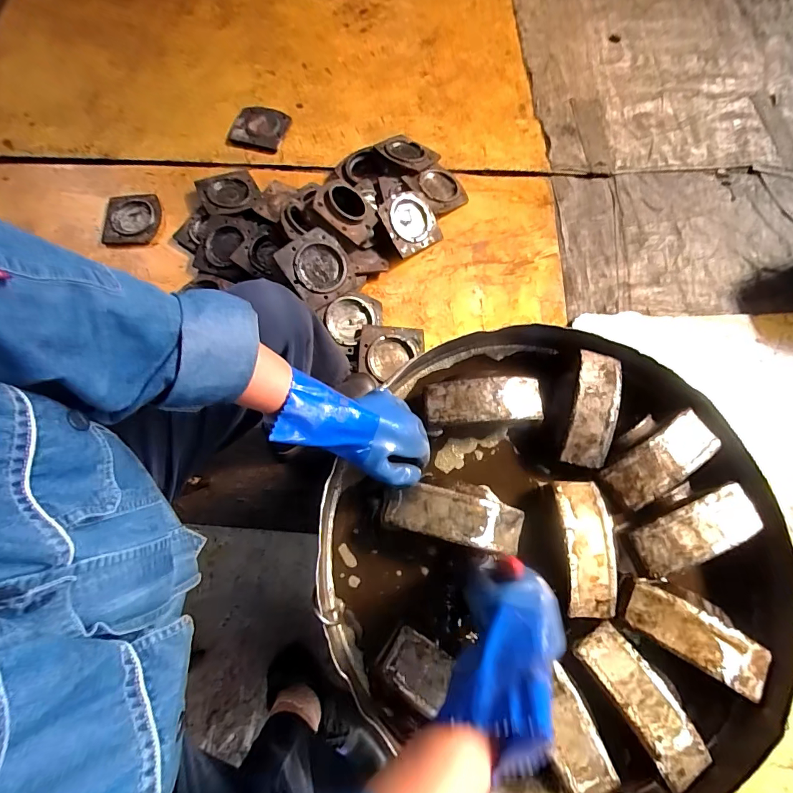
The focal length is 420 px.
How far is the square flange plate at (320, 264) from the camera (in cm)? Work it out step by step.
Edges: (296, 238), (336, 298)
Real size ≈ 18.0 cm
Apparent size = √((336 − 296)² + (298 − 238)²) = 72 px
Distance from the camera = focal length × real size / apparent size = 420 × 18.0 / 72 = 105.0 cm
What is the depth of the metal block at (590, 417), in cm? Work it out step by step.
Edges: (605, 355), (583, 467)
Real size ≈ 15.9 cm
Apparent size = √((605 − 583)² + (467 − 355)²) = 114 px
Distance from the camera = focal length × real size / apparent size = 420 × 15.9 / 114 = 58.6 cm
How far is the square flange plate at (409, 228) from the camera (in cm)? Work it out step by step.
Edges: (394, 193), (423, 250)
Real size ≈ 18.5 cm
Apparent size = √((423 − 394)² + (250 − 193)²) = 64 px
Distance from the camera = focal length × real size / apparent size = 420 × 18.5 / 64 = 121.4 cm
